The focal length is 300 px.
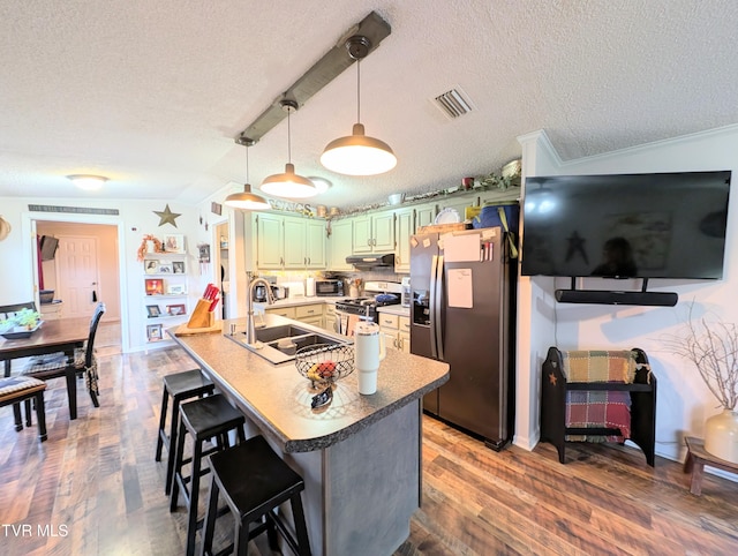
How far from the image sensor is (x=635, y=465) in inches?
83.4

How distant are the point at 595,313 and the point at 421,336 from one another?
4.74 feet

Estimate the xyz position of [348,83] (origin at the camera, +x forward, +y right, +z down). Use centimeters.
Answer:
(174, -12, -113)

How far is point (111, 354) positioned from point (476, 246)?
560 centimetres

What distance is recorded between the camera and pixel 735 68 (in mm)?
1423

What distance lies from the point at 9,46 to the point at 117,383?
349 cm

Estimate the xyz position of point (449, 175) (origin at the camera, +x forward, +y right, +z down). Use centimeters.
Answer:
(304, 82, -104)

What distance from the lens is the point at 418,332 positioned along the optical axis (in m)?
2.79

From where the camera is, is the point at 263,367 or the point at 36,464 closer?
the point at 263,367

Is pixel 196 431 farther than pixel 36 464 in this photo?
No

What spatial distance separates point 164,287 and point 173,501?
4.13 meters

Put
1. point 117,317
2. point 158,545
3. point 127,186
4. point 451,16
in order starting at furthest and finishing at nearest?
point 117,317 > point 127,186 > point 158,545 > point 451,16

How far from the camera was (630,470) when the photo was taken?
6.80ft

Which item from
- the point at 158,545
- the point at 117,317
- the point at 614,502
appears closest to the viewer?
the point at 158,545

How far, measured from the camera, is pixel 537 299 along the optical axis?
2.31 meters

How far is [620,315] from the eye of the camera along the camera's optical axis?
7.75 ft

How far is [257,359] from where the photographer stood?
1.65 m

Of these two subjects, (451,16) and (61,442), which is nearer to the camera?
(451,16)

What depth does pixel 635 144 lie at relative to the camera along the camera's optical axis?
220 centimetres

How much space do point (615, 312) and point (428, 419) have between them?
1.80 meters

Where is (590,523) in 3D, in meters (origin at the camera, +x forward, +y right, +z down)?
(1.64, 1.22, 1.35)

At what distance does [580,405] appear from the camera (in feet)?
7.32

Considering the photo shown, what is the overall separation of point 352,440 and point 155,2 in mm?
1926
